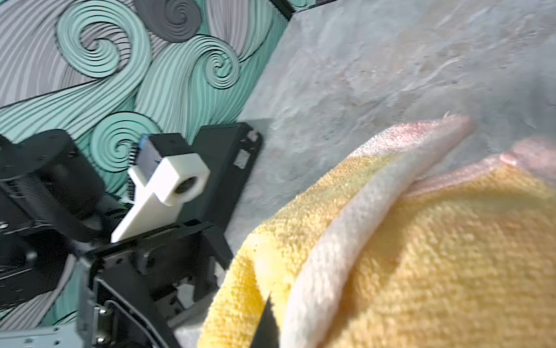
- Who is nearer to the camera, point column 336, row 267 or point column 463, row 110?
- point column 336, row 267
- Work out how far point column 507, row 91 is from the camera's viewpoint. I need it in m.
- 0.346 m
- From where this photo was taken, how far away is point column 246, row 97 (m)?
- 0.883 m
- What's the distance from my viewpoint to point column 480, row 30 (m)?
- 0.405 m
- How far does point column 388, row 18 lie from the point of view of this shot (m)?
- 0.560 m
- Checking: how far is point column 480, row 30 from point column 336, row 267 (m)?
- 0.481 m
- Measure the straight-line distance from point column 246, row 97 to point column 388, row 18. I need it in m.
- 0.452 m
